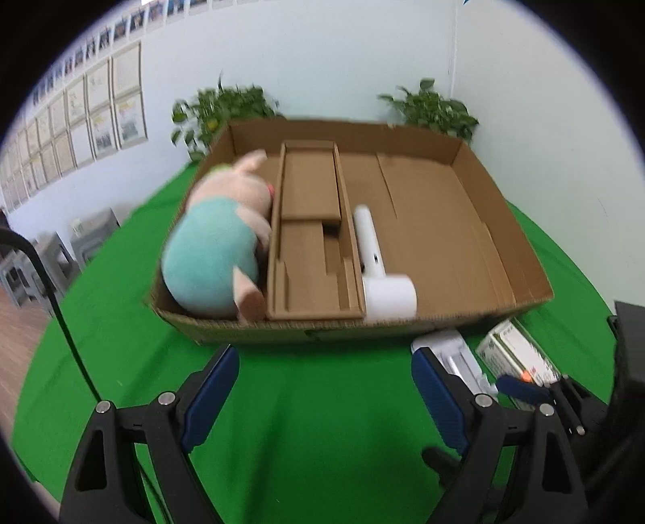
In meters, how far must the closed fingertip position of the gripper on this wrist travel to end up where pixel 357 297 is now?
0.080

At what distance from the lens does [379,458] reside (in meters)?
0.162

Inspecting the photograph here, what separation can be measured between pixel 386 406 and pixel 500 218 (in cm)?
32.3

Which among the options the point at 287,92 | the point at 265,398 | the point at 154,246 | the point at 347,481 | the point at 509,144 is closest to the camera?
the point at 347,481

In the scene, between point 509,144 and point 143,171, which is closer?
point 509,144

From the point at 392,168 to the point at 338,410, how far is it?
0.382m

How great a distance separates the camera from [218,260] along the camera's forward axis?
0.189 metres

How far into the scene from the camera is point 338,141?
0.396 metres

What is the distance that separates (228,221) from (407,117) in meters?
1.066

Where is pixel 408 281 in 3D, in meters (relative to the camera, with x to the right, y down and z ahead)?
(0.079, 0.005, 0.224)

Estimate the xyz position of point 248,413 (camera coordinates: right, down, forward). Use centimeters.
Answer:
(-6.7, 12.2, 18.8)

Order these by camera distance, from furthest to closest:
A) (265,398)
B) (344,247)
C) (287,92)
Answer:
(287,92)
(344,247)
(265,398)

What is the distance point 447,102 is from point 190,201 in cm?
105.1

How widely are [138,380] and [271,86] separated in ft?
3.992

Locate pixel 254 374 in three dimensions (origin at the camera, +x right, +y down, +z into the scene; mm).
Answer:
(-66, 93, 213)

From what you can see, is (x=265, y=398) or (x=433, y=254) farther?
(x=433, y=254)

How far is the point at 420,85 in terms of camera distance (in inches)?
32.68

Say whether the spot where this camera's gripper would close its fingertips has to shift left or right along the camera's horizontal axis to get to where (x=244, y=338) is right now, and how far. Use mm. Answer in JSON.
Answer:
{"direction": "left", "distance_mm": 72}

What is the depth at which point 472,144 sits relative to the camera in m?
0.830

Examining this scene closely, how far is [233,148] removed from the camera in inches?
14.98

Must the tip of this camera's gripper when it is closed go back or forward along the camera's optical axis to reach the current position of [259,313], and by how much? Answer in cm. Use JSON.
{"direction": "forward", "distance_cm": 6.2}

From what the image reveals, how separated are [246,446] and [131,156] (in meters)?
1.625

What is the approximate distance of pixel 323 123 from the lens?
1.212 ft

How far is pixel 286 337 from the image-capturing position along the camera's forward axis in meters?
0.216

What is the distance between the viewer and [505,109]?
56.8cm

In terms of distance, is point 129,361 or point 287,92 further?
point 287,92

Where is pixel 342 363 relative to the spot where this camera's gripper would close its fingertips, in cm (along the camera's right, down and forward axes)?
(1.7, 4.8, 9.3)
